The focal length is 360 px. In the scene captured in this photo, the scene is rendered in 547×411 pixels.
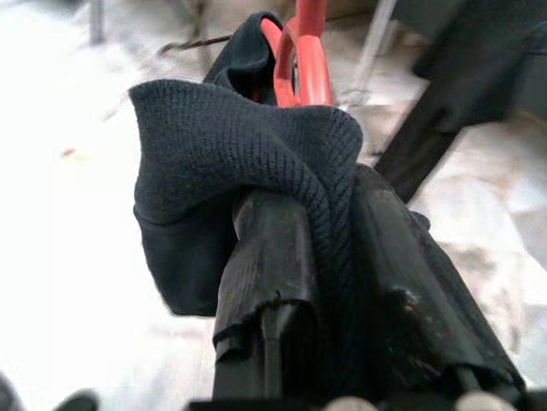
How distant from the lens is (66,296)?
830 millimetres

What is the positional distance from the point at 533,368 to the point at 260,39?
1118 mm

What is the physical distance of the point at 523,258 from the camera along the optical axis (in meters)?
1.134

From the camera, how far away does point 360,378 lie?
61 mm

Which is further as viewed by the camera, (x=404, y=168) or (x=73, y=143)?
(x=73, y=143)

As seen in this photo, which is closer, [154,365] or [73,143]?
[154,365]

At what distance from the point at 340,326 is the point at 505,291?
1.209 m

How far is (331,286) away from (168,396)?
806 millimetres

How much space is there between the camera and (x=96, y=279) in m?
0.864

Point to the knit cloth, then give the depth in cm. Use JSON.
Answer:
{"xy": [257, 143], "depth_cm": 7.0}

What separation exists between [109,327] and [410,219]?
88.2 centimetres

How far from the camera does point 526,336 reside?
0.952 meters

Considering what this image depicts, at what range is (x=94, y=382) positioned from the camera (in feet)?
2.401

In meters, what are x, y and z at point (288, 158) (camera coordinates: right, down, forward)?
(0.003, -0.009, 0.068)

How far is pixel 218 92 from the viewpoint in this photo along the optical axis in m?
0.079

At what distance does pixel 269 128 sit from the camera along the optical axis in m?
0.074

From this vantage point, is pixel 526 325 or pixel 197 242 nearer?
pixel 197 242

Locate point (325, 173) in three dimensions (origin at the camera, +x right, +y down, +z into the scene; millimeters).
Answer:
(10, -6, 68)
